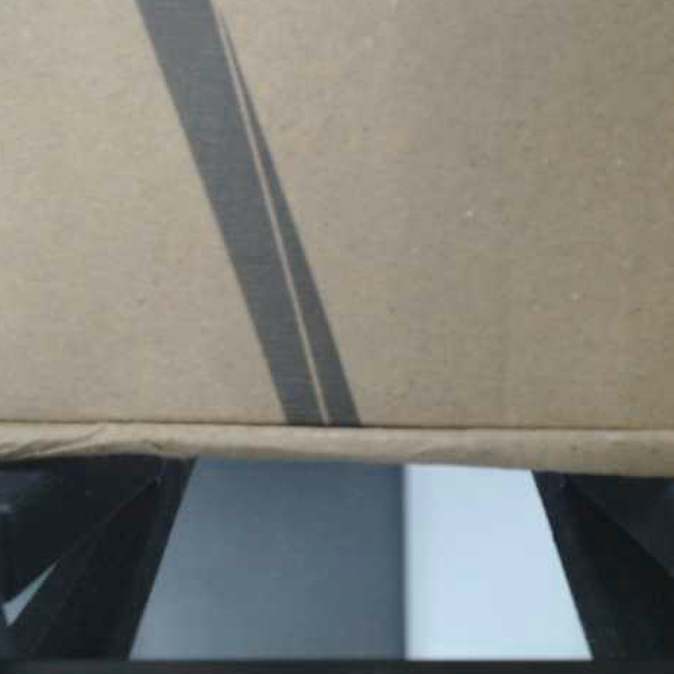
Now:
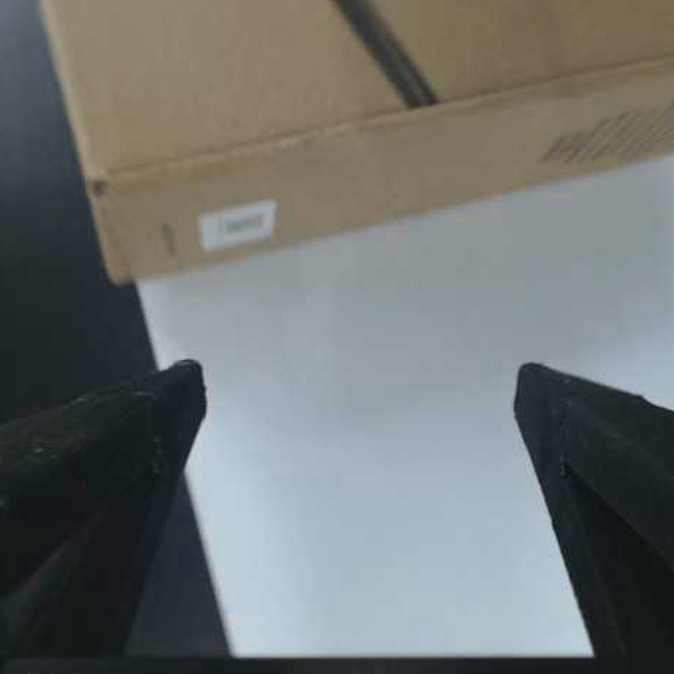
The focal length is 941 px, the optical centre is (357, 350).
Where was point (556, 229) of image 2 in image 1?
out of view
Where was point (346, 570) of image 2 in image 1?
[544, 637]
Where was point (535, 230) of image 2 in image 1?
out of view
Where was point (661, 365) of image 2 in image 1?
out of view
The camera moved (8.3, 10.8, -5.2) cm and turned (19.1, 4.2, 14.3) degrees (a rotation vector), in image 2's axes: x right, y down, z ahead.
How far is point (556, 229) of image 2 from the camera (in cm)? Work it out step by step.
Same point in image 1: out of view, so can't triangulate
Depth by eye ≈ 37.2 cm
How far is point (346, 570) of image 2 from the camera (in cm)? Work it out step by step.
Same point in image 1: (544, 637)
Lens distortion: small
Corrected for the turn = (544, 637) rotated by (-19.1, -4.2, -14.3) degrees = (616, 963)
Disparity in y = 963 − 570 = 393 px
Pixels from centre = 963 − 350 = 613 px
Depth = (focal length × move down − pixels from centre × move ahead) ÷ disparity = (941 × 10.8 − 613 × (-5.2)) ÷ 393 = (10162.8 − (-3187.6)) ÷ 393 = 13350.4 ÷ 393 = 34.0 cm
